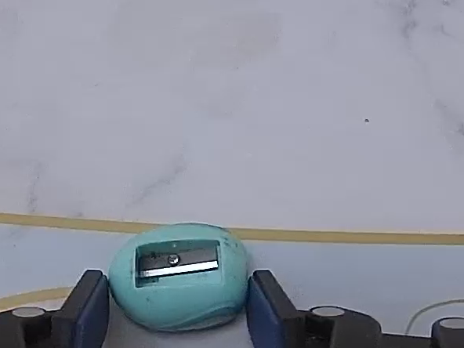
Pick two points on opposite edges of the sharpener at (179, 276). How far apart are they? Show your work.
Actual size ≈ 2.9 cm
Edge pixels: (174, 224), (185, 331)
Size in the image = sqrt((185 - 174)^2 + (331 - 224)^2) = 108 px
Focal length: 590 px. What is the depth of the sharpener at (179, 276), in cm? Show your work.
Depth = focal length * actual size / size in the image = 590 * 2.9 / 108 = 15.8 cm
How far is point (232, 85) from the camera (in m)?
0.203
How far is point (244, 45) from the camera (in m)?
0.211
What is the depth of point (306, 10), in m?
0.217
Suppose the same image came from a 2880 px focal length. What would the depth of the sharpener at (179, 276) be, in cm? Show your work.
Depth = focal length * actual size / size in the image = 2880 * 2.9 / 108 = 77.3 cm
